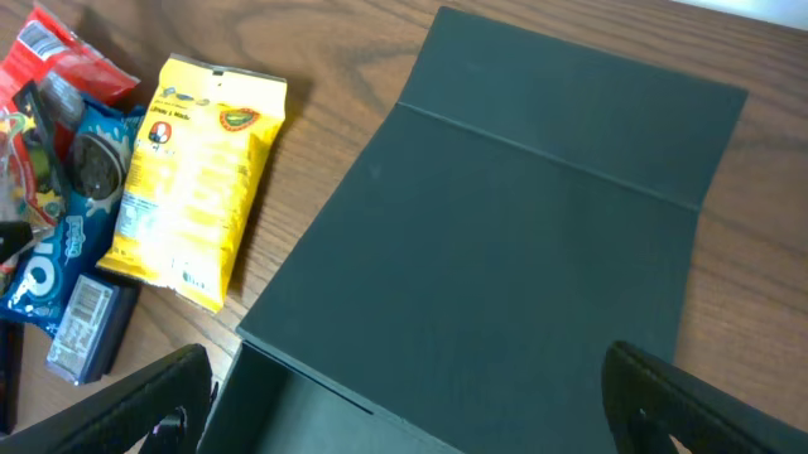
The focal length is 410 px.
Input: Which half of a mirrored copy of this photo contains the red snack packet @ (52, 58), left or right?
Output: Right.
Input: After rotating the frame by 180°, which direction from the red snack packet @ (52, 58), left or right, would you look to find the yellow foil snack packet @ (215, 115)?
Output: Left.
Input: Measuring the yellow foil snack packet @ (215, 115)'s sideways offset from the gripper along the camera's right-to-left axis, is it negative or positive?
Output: Positive.
